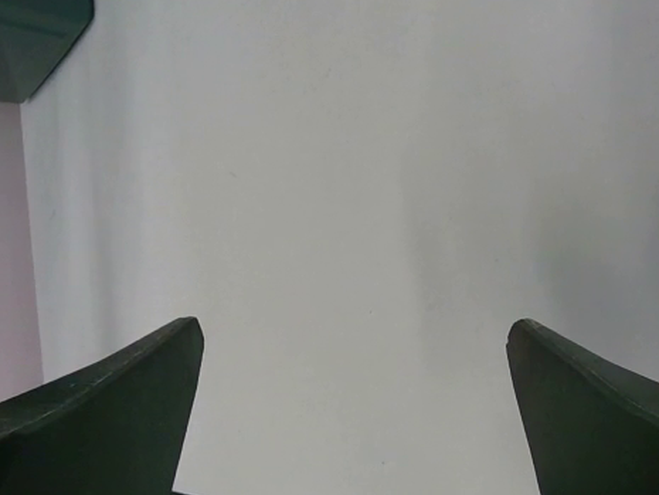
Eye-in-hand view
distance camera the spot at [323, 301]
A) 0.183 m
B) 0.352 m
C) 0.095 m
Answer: B
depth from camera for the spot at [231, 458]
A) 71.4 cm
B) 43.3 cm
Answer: B
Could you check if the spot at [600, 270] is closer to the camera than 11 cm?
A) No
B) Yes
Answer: A
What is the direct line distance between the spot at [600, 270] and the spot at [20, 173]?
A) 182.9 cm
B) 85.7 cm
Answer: B
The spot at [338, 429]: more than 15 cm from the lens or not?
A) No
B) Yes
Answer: B
